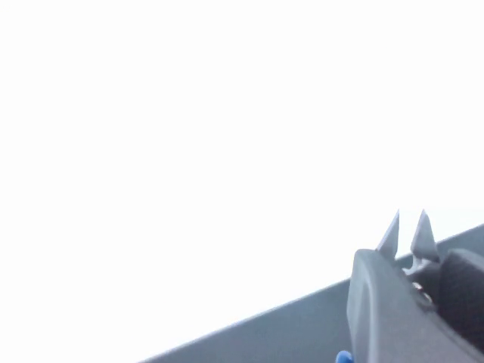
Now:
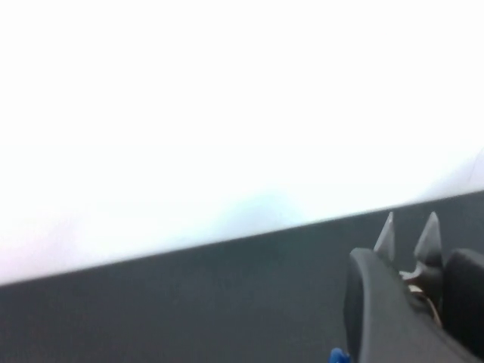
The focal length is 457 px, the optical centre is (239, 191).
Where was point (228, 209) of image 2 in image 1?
[238, 295]
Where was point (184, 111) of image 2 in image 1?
[190, 233]
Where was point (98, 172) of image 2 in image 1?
[134, 289]
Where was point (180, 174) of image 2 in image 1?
[195, 277]
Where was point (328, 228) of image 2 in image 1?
[322, 295]
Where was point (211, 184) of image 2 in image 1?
[220, 279]
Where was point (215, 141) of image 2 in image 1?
[217, 248]
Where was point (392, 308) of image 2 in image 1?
on the gripper
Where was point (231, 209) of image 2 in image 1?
[240, 294]
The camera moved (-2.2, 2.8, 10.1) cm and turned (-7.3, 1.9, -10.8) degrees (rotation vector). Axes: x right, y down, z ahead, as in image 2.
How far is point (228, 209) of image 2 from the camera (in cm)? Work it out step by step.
Match in image 1: (238, 295)
Lens distortion: small
Corrected for the turn = (238, 295) rotated by (7.3, -1.9, 10.8) degrees = (209, 232)
Shift in y = 232 - 209 = 23 px
Pixels from centre = 232 - 191 = 41 px
Depth = (focal length * move down - pixels from centre * move ahead) / shift = (457 * 2.8 - 41 * 10.1) / 23 = (1279.6 - 414.1) / 23 = 865.5 / 23 = 37.6 cm
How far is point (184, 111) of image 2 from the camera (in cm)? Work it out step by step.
Match in image 1: (190, 233)
Lens distortion: small
Corrected for the turn = (190, 233) rotated by (7.3, -1.9, 10.8) degrees = (173, 164)
Shift in y = 164 - 111 = 53 px
Pixels from centre = 164 - 191 = -27 px
Depth = (focal length * move down - pixels from centre * move ahead) / shift = (457 * 2.8 - (-27) * 10.1) / 53 = (1279.6 - (-272.7)) / 53 = 1552.3 / 53 = 29.3 cm
